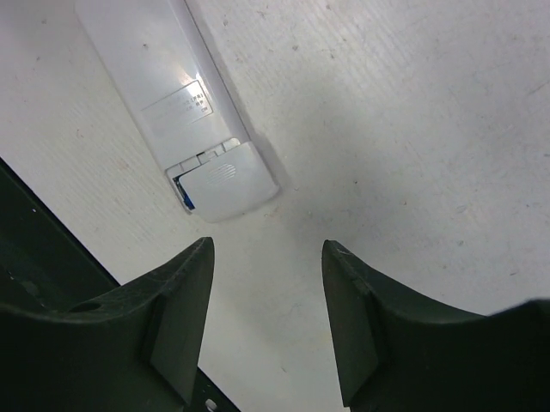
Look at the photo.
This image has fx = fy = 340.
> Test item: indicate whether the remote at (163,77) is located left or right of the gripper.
Left.
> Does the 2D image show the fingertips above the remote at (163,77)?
No.
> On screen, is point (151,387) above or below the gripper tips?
Below.
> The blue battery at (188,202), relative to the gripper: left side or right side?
Left.
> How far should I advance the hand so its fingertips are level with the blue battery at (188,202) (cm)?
4.8cm.
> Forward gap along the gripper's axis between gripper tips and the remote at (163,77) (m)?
0.082m.
